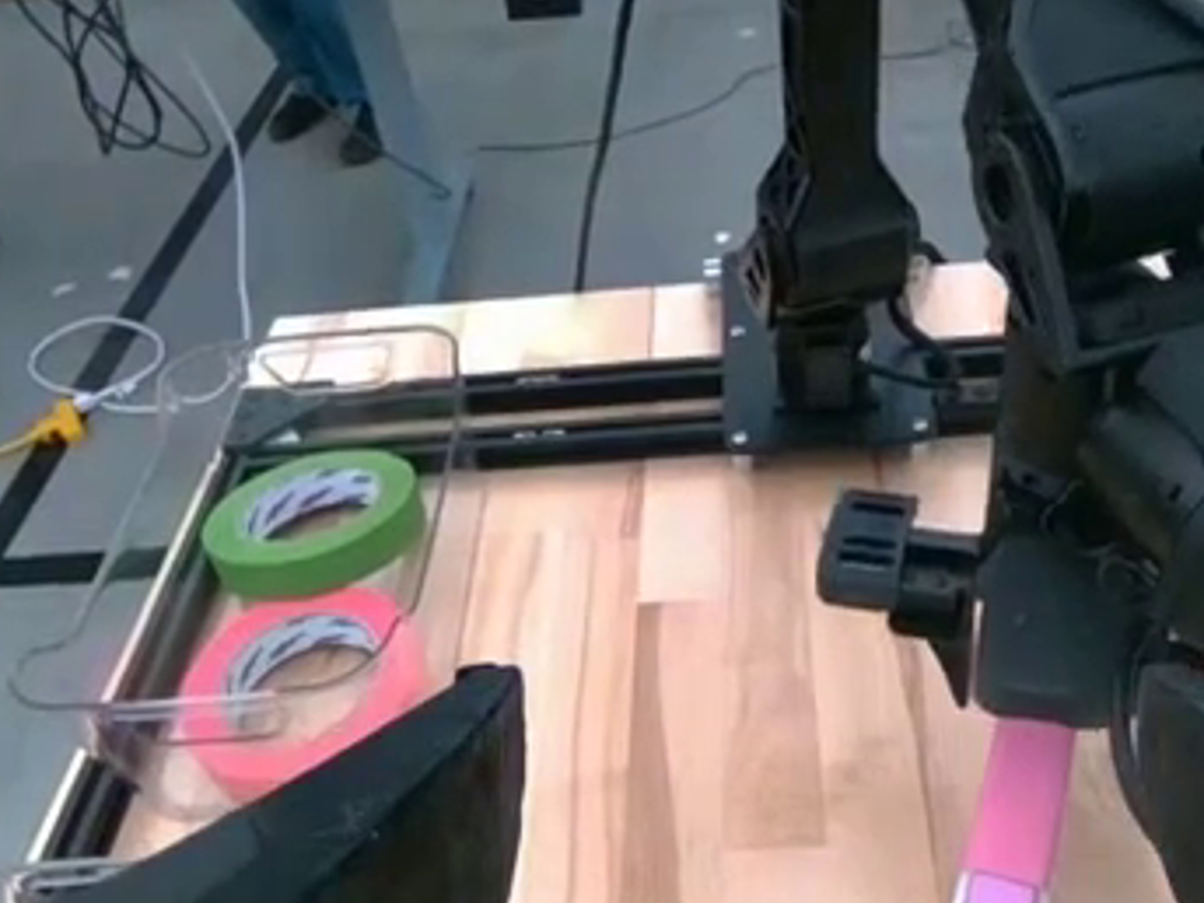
If you stood behind the camera looking the way it points, which hand would be on the side of the green tape roll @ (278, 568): right or left?
Left
Which side border of the image, left or right, has less space between it and the green tape roll?
Left
